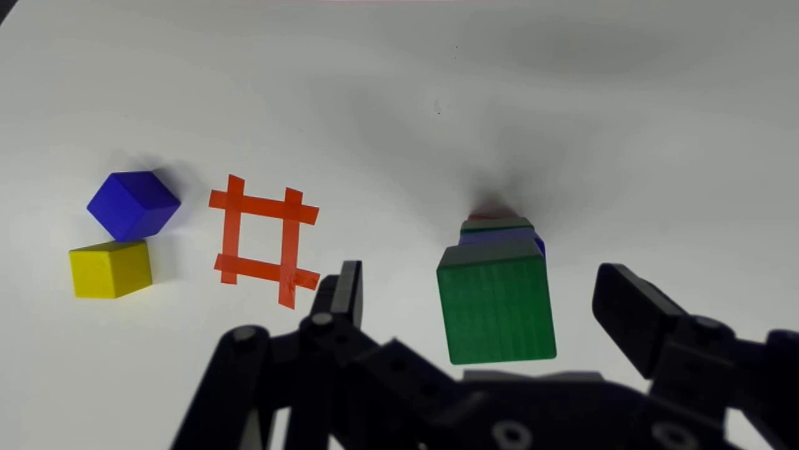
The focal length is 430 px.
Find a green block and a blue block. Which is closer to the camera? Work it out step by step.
Green block: at (492, 272), depth ~ 19.6 cm
Blue block: at (134, 204), depth ~ 40.7 cm
Depths: 19.6 < 40.7
Answer: green block
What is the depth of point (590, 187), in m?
0.371
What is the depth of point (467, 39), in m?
0.373
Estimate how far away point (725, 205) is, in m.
0.353
